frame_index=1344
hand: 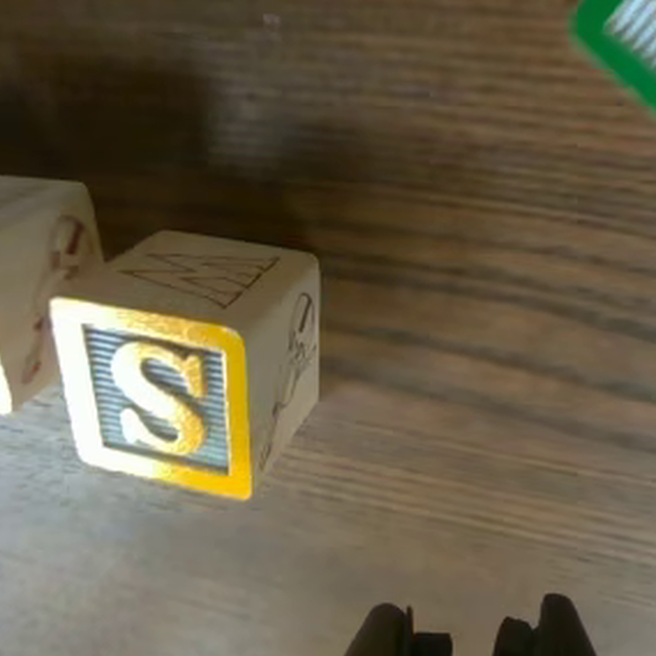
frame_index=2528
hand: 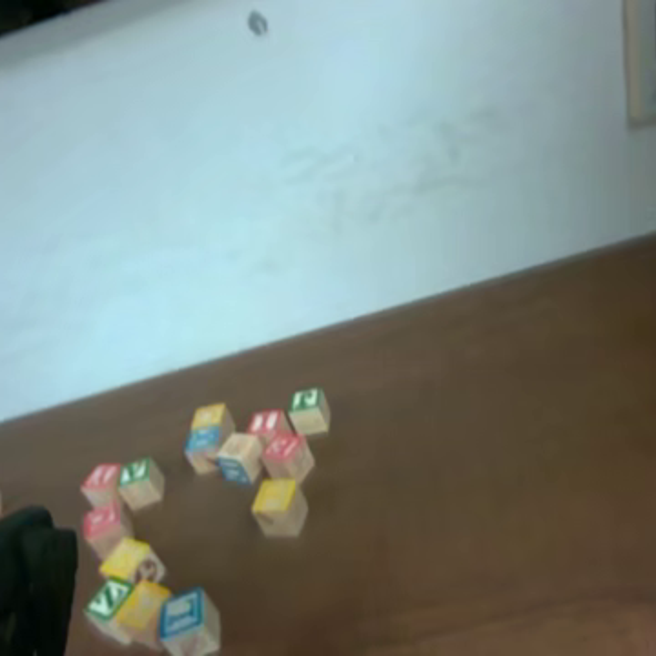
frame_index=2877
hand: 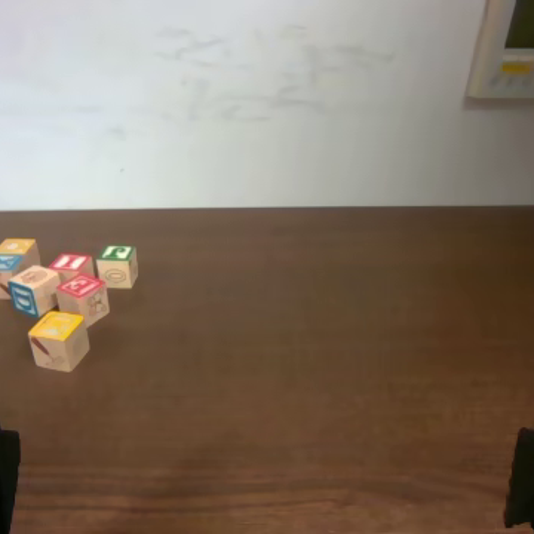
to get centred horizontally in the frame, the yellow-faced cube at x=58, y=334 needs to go right.
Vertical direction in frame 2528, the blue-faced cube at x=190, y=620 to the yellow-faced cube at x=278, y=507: up.
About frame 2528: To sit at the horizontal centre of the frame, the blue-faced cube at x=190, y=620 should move right.
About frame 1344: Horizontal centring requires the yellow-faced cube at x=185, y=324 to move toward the right.
